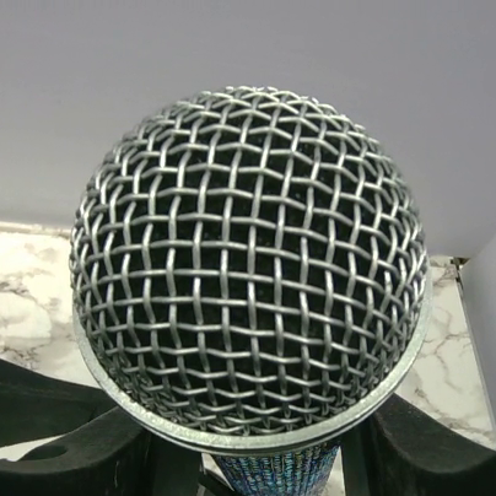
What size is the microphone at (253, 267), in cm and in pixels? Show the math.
Real size ~ 6.0 cm
Edge pixels: (147, 427), (351, 122)
Apparent size = sqrt((351 - 147)**2 + (427 - 122)**2) = 367 px
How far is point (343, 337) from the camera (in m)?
0.072
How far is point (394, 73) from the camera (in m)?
0.414
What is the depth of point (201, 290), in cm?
6.8
